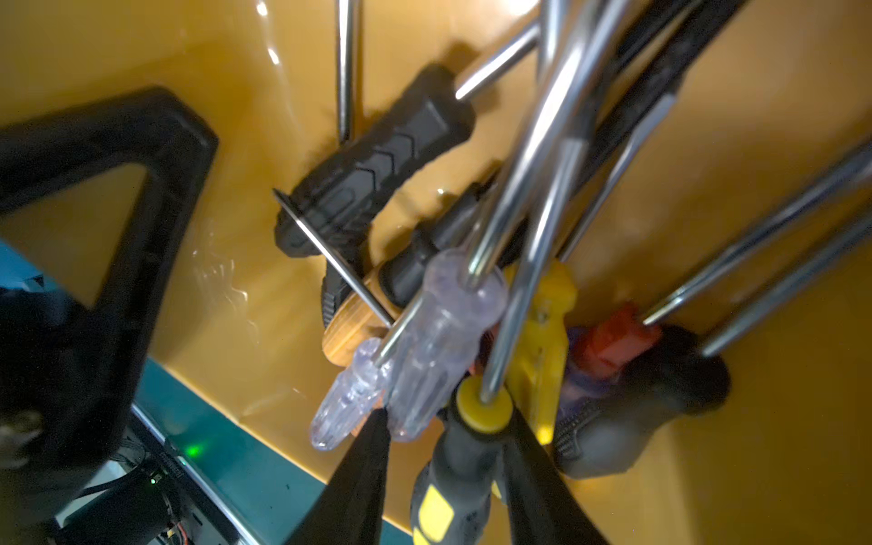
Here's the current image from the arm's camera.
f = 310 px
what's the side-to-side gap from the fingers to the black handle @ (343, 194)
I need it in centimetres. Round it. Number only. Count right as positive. -3
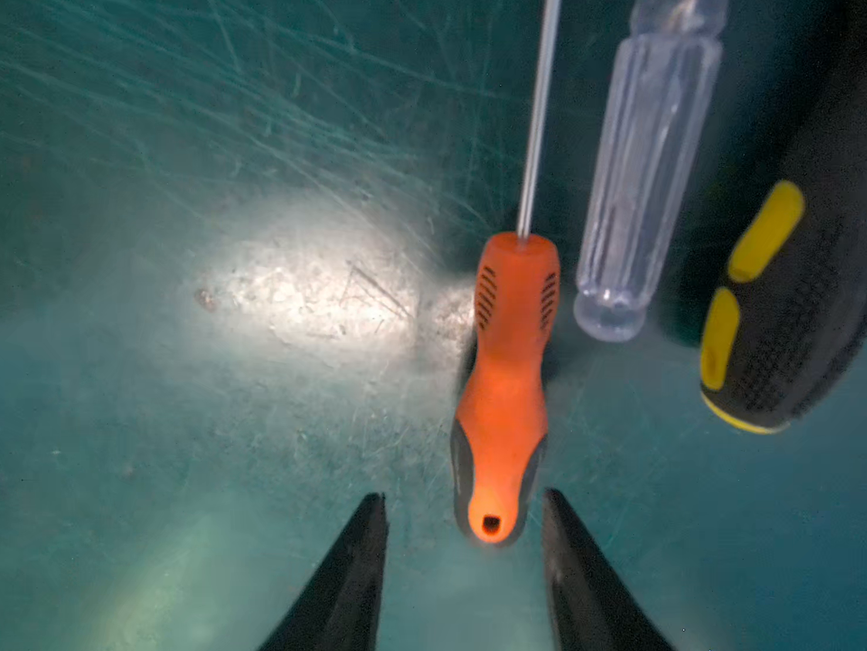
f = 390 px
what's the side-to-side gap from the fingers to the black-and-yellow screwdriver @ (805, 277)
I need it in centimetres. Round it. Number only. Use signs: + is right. 6
